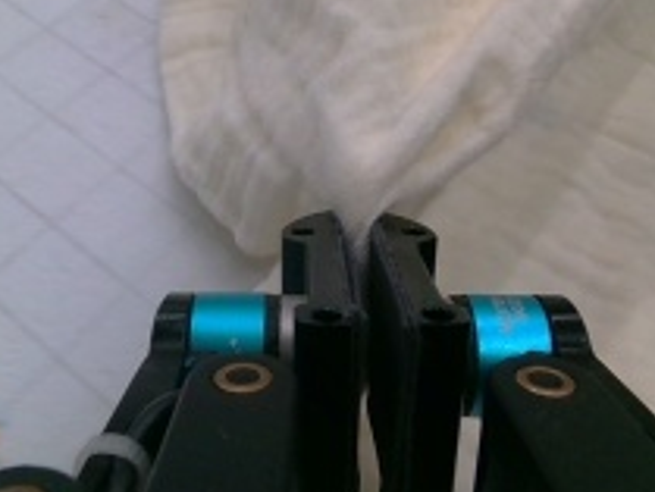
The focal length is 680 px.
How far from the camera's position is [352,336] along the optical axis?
0.259 feet

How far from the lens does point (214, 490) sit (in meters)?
0.06

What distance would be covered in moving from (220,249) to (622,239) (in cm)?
8.9

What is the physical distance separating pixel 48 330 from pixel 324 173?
63mm

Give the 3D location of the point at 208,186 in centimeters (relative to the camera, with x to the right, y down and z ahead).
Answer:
(-2.6, -1.3, 14.6)

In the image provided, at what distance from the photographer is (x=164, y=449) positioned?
59 mm

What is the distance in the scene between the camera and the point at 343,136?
11.9cm

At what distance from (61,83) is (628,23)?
15.5 centimetres

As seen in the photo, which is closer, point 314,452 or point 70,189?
point 314,452

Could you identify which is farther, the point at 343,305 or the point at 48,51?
the point at 48,51

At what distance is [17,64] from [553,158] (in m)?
0.14

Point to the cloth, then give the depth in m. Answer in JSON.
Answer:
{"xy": [496, 51], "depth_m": 0.129}

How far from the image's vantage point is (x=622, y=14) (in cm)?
19.6

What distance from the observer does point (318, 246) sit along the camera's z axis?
9.8 centimetres

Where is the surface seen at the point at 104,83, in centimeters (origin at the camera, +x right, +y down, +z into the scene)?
(-5.6, -4.1, 16.7)

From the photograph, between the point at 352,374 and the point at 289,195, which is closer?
the point at 352,374

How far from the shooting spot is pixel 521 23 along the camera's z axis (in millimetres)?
132

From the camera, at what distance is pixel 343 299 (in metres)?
0.08
